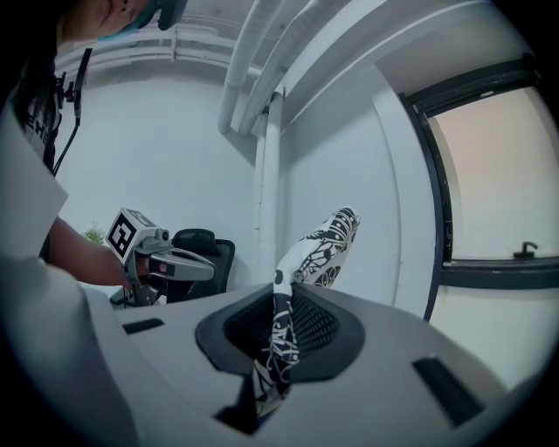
Could you check which is nearer to the camera, pixel (271, 268) or pixel (396, 223)? Answer: pixel (396, 223)
Find which of pixel (281, 187) and the point at pixel (324, 247) lies farther from the camera. Answer: pixel (281, 187)
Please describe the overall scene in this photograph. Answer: The photograph shows a wide-angle view of a room with white walls, white pipes and a dark-framed window on the right. A piece of black-and-white patterned fabric is near the centre, by the dark end of the gripper. On the left, a partly visible person is holding a device bearing a black-and-white square marker, with a dark chair behind it.
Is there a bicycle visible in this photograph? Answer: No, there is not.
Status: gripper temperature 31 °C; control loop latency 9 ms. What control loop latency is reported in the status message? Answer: 9 ms.
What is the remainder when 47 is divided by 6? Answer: The remainder is 5.
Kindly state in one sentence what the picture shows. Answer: The picture shows a gripper's view of black-and-white patterned fabric in a white-walled room, with a person holding a marked device on the left.
